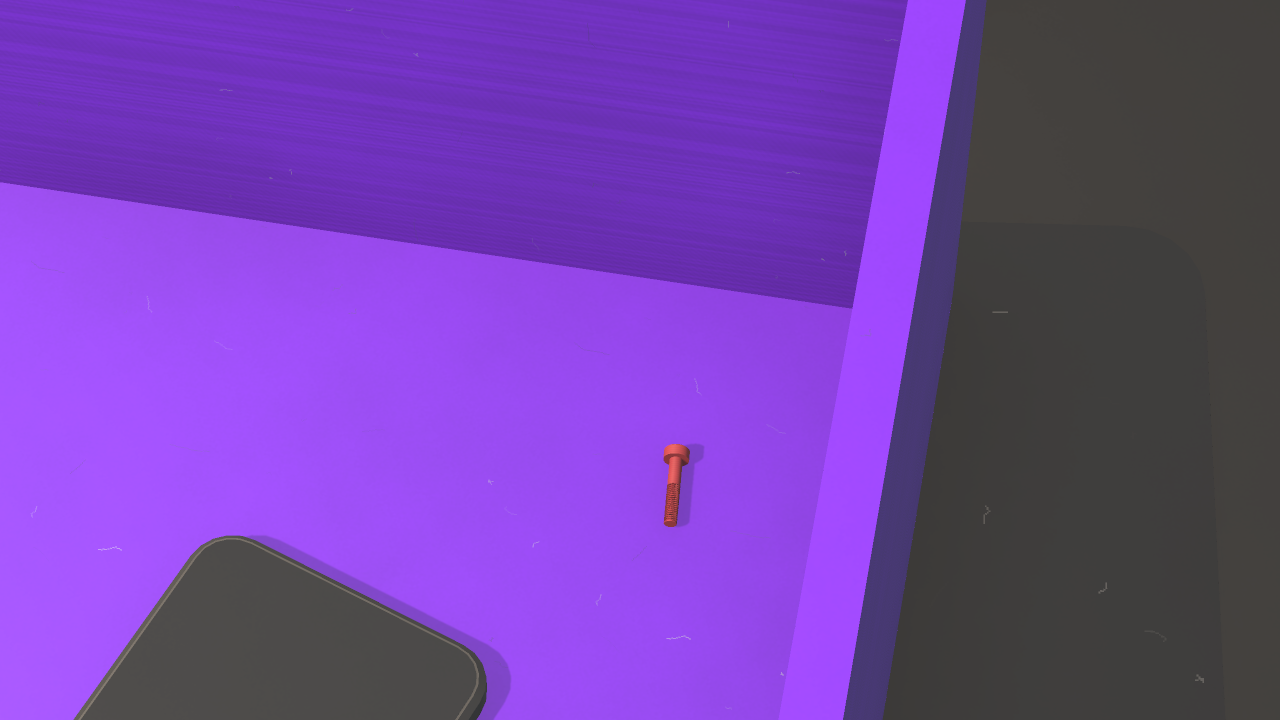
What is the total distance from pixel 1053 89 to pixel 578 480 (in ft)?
0.508

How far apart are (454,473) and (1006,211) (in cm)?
14.4

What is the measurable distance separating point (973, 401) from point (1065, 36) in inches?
4.13

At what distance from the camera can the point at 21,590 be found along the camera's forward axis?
2.986 feet

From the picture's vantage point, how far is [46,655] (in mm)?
901

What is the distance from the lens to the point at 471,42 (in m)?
0.889

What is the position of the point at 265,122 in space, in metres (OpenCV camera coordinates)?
(-0.083, -0.052, 0.928)

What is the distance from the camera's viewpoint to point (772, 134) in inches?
35.35

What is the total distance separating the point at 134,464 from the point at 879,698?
18.4cm

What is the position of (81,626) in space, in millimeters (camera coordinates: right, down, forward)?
(-120, 57, 905)

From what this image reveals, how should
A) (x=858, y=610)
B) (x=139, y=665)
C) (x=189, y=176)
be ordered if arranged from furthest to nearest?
(x=189, y=176) > (x=139, y=665) > (x=858, y=610)

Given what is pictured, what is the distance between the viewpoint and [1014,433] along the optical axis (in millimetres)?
935

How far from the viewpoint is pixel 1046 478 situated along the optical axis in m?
0.929

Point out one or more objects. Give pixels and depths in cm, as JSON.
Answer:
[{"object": "bolt", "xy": [675, 463], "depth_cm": 92.2}]

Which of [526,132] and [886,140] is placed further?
[526,132]

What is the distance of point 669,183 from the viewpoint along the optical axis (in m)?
0.920

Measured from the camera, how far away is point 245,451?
0.929 meters

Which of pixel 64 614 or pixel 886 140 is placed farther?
pixel 64 614
